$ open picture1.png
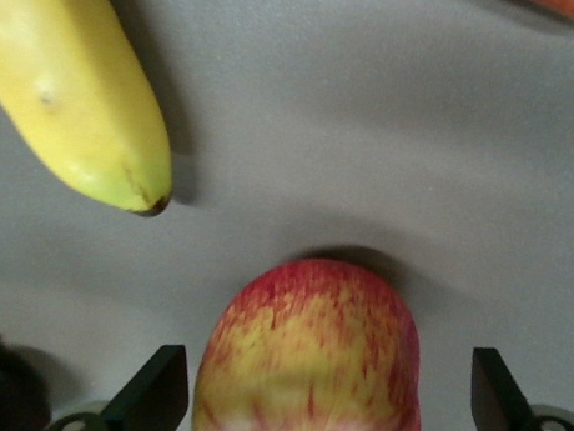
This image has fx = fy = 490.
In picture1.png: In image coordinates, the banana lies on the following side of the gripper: left.
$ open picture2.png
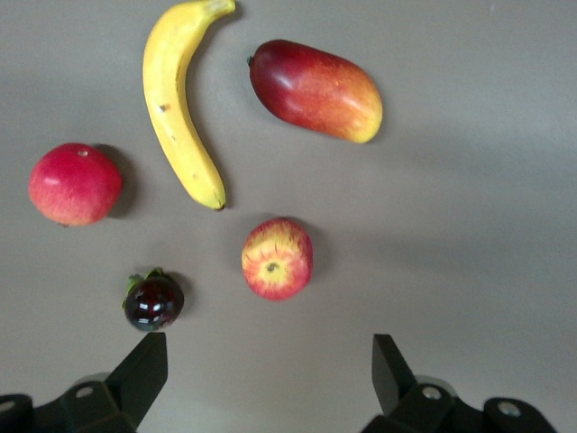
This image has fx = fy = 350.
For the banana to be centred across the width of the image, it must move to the right.
